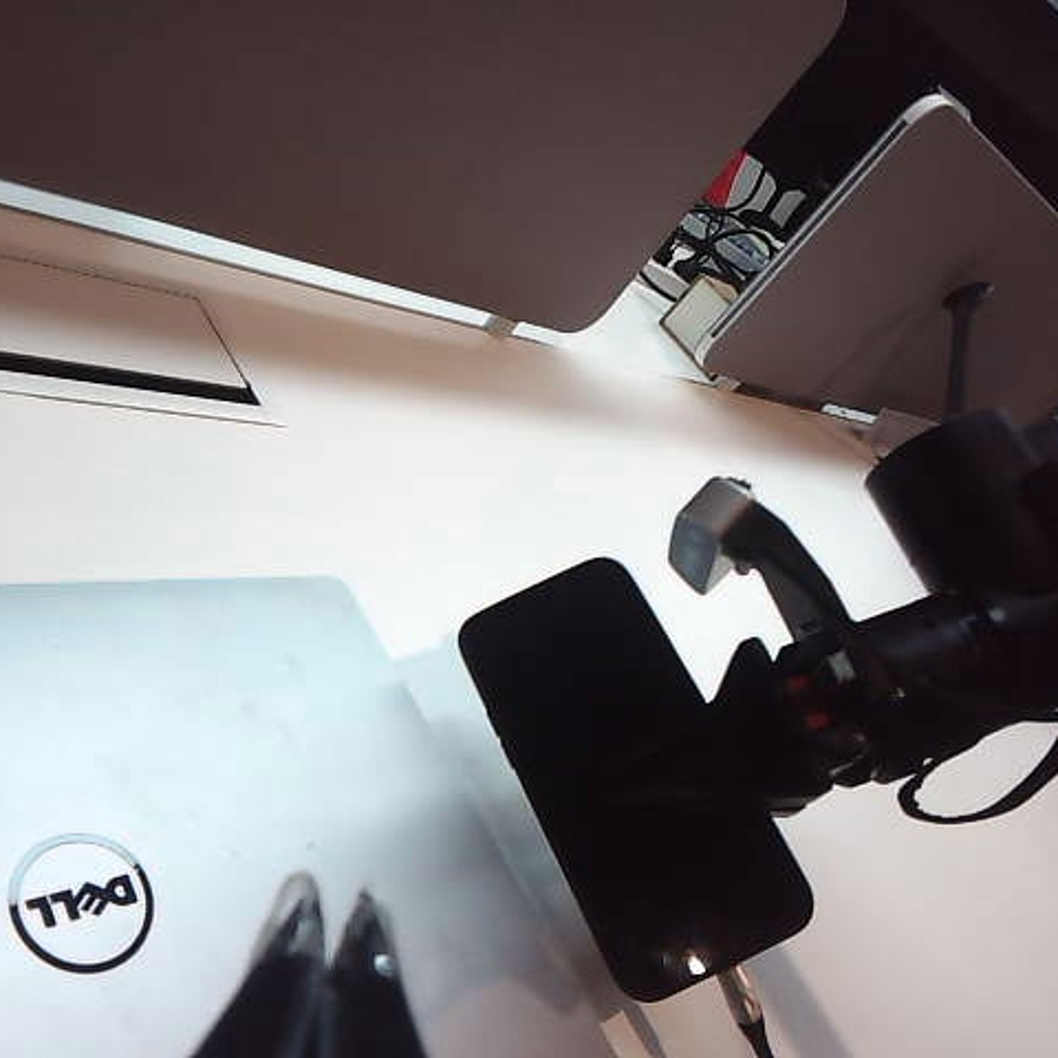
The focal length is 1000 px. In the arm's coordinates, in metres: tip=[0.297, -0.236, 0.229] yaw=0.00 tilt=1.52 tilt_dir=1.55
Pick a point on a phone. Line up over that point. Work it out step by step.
Phone: at (633, 772)
Going straight down, the gripper lands: below the image
Offset right in the image: about 0.171 m
Offset up in the image: about 0.213 m
Image right, in the arm's axes = (cos(yaw), sin(yaw)) = (cos(0.00), sin(0.00)) = (1.000, 0.000)
Image up, in the arm's axes = (-sin(yaw), cos(yaw)) = (0.000, 1.000)
Move = offset right * image right + offset up * image up = 0.171 * (1.000, 0.000) + 0.213 * (0.000, 1.000) = (0.171, 0.213) m
Goal = tip + move = (0.297, -0.236) + (0.171, 0.213) = (0.468, -0.023) m
Distance to move = sqrt(0.171^2 + 0.213^2) = 0.273 m
Already lined up (within 0.02 m)? 0.273 >= 0.02, so no
